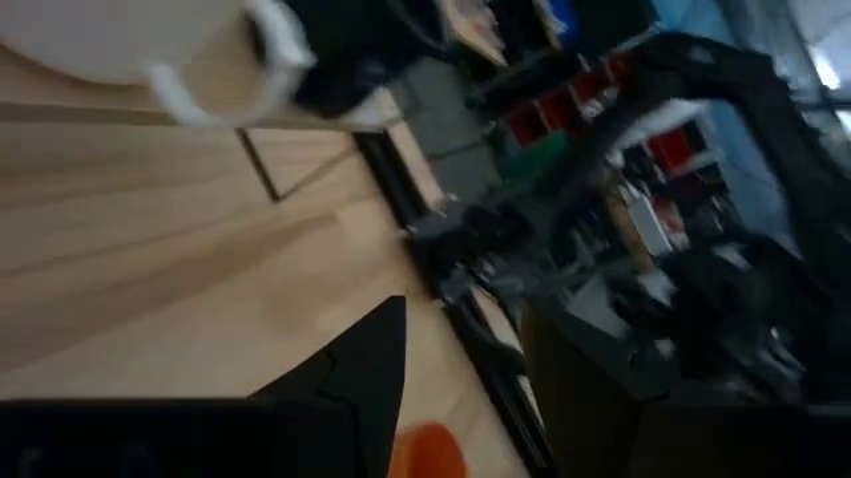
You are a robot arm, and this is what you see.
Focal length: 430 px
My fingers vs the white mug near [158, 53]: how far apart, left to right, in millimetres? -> left: 108 mm
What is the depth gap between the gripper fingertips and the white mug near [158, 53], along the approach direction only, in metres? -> 0.072 m
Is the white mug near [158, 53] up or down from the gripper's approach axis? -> up
